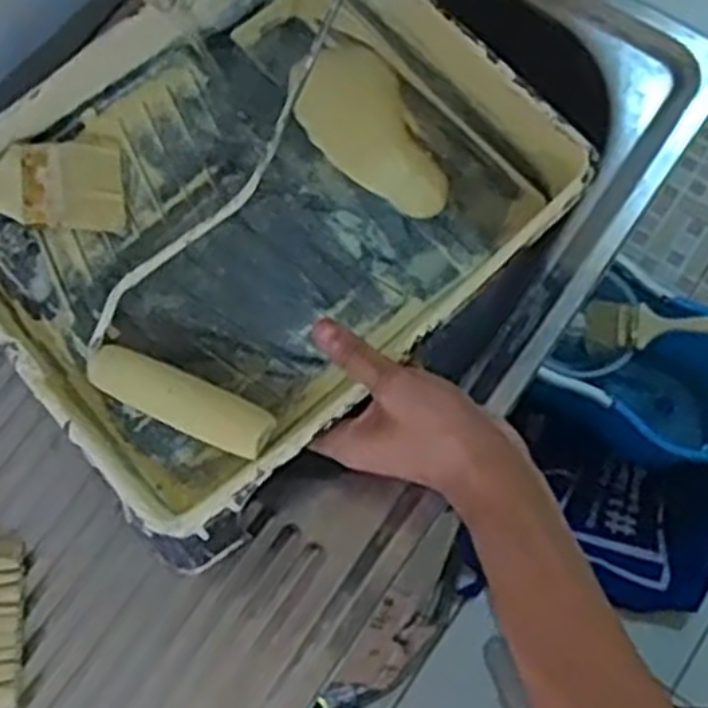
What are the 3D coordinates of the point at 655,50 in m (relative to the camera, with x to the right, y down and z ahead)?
(0.215, -0.217, 0.703)

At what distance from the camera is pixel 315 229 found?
2.035 ft

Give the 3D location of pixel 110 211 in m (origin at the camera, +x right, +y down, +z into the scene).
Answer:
(-0.157, -0.092, 0.615)

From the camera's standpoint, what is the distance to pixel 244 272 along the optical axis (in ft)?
2.004

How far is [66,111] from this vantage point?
617 millimetres

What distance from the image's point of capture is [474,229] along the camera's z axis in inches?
25.16

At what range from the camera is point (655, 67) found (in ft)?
2.305

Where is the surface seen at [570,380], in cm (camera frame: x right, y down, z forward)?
(28.4, 3.4, 131.0)

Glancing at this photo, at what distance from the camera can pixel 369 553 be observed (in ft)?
2.036

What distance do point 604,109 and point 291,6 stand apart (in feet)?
0.789

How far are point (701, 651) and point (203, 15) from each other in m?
1.148

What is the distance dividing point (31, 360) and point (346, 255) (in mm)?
203

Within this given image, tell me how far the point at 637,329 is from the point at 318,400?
33.24 inches

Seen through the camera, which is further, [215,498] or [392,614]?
[392,614]

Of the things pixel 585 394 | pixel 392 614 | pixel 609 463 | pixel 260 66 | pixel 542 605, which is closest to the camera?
pixel 542 605

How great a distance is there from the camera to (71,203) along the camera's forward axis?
23.90 inches

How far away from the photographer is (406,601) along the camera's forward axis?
3.718 feet

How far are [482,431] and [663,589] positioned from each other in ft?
3.365

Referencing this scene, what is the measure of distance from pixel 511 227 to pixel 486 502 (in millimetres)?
220

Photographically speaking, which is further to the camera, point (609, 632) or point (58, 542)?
point (58, 542)

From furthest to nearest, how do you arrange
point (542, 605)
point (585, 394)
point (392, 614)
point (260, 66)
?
point (585, 394) → point (392, 614) → point (260, 66) → point (542, 605)

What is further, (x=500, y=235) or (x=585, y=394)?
(x=585, y=394)

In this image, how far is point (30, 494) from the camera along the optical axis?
62.4cm
